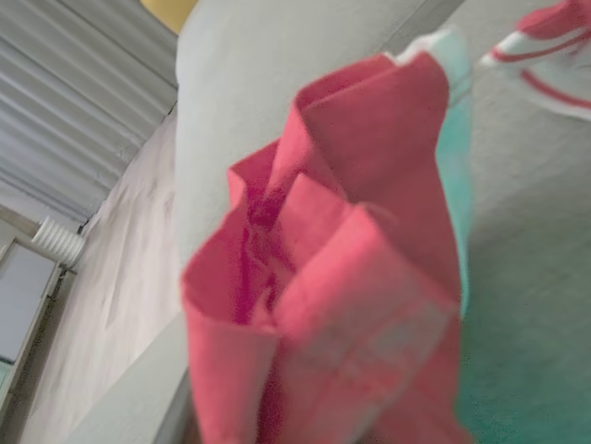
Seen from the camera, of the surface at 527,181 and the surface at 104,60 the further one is the surface at 104,60.
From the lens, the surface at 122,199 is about 2.92 meters away.
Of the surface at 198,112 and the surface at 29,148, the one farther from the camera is the surface at 29,148.
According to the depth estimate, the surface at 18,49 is 2.95 meters from the camera.
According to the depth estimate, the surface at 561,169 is 0.16 meters from the camera.
